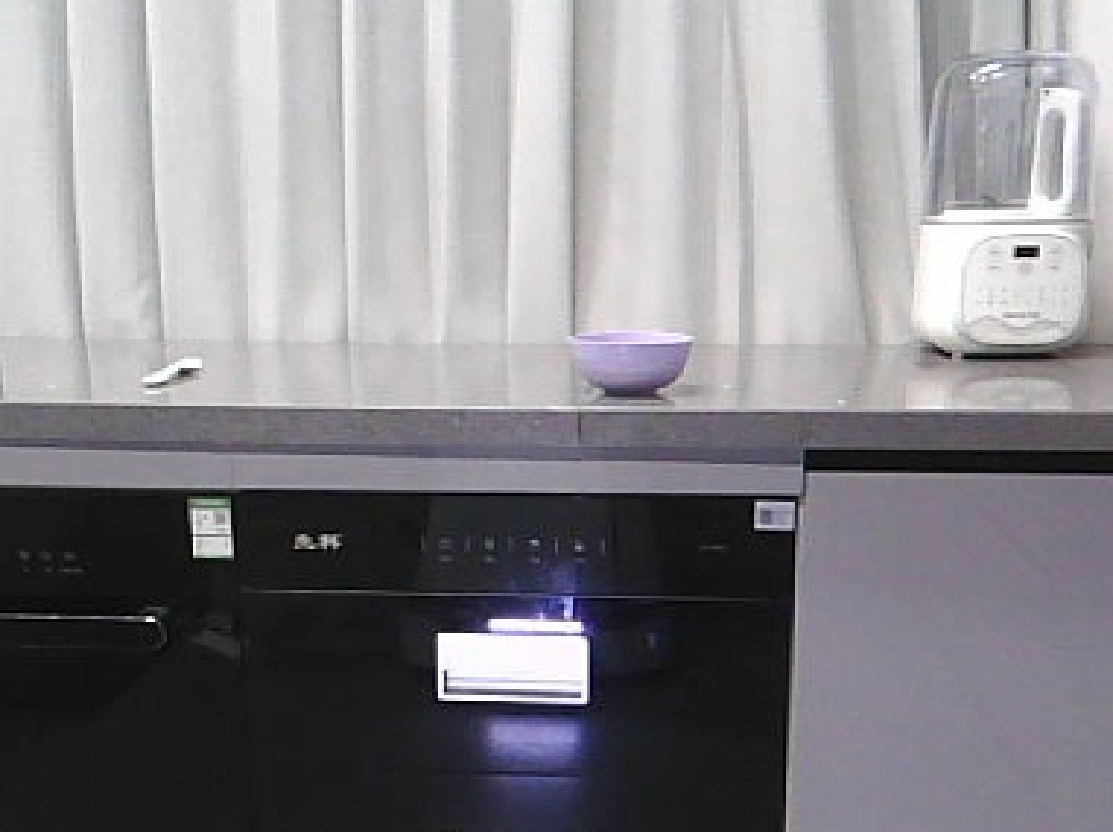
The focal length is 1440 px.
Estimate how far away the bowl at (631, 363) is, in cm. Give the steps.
Actual size ≈ 11.5 cm
Opposite edges: (576, 363), (687, 363)
Apparent size = 687 − 576 = 111 px
Distance from the camera = focal length × actual size / apparent size = 1440 × 11.5 / 111 = 149.2 cm
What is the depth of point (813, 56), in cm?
191.2
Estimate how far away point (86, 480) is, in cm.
152.3
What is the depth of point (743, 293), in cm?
204.3
